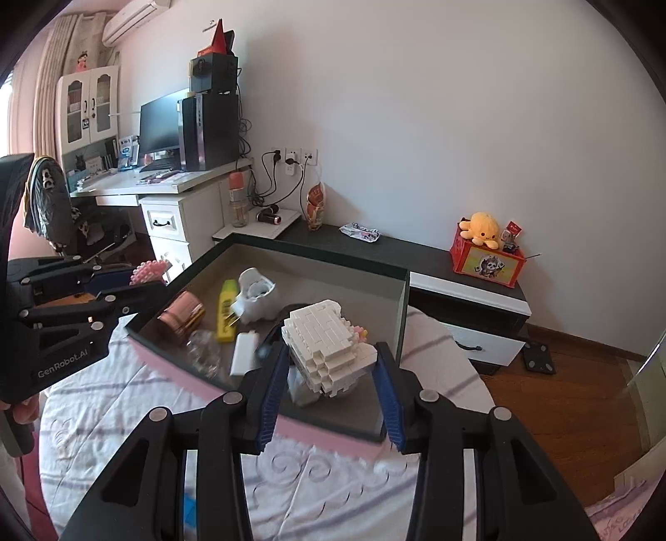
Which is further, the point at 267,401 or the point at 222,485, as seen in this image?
the point at 267,401

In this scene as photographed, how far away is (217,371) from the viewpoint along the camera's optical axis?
9.29 inches

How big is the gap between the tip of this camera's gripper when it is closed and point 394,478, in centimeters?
15.0

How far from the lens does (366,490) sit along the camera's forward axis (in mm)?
163

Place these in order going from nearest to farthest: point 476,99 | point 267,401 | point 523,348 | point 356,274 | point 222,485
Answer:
point 222,485
point 267,401
point 356,274
point 476,99
point 523,348

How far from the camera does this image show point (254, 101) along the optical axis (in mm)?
1039

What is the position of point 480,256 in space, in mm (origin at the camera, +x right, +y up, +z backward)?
(653, 123, -954)

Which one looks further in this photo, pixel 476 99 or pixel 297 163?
pixel 297 163

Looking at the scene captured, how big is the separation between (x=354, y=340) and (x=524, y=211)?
52.26 inches

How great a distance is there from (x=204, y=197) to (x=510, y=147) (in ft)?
4.58

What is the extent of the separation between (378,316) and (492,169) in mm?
1059

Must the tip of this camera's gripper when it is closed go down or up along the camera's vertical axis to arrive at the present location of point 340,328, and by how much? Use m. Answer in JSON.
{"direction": "up", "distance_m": 0.018}

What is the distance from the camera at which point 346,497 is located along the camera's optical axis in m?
0.16

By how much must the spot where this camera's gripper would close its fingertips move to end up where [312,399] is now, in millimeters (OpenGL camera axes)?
(-15, -69, -90)

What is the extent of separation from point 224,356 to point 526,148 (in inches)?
53.21

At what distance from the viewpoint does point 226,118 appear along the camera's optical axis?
0.97 metres

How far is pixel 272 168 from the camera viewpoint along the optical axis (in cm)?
122.4

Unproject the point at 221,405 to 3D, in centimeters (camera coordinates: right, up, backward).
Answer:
(-3.3, -3.8, -6.9)

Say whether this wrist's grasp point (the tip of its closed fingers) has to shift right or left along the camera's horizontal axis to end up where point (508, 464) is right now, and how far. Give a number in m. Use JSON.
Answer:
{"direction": "right", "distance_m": 0.045}

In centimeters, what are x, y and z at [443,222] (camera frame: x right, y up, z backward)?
(56.4, 30.7, -113.6)

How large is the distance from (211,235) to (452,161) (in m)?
1.16

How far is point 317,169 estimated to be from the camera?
3.875 feet

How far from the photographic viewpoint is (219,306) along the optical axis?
31.1cm

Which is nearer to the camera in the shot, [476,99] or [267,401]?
[267,401]

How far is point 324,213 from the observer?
1.30 meters

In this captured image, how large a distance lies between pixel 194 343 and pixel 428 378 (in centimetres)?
25.7

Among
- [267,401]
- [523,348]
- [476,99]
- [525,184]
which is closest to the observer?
[267,401]
